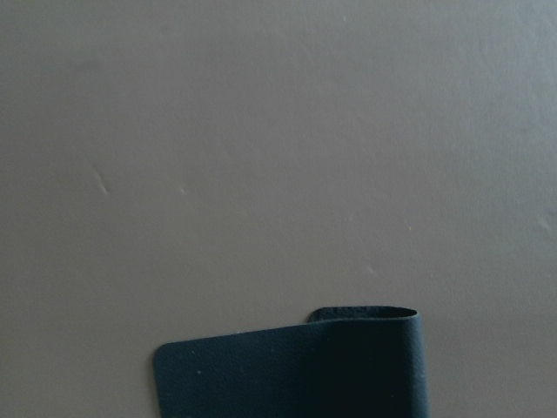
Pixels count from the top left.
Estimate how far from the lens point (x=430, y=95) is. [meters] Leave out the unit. 0.212
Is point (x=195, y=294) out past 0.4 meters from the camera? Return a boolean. false
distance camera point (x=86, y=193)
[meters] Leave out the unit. 0.225
